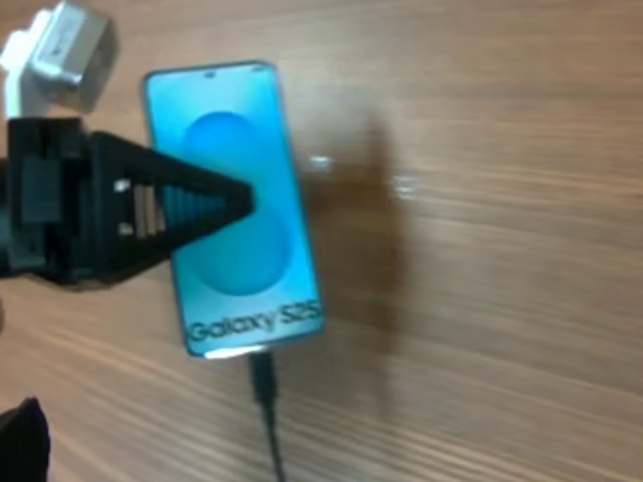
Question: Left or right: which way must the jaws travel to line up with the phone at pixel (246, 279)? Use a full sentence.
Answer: To reach the phone at pixel (246, 279), the hand has to go left.

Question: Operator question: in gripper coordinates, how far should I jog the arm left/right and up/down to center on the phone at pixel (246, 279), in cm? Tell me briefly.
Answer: You'd move 5.1 cm left and 8.5 cm down.

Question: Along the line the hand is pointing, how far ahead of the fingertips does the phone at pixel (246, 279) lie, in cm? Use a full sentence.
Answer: The fingertips would draw level with the phone at pixel (246, 279) after a forward move of 19.0 cm.

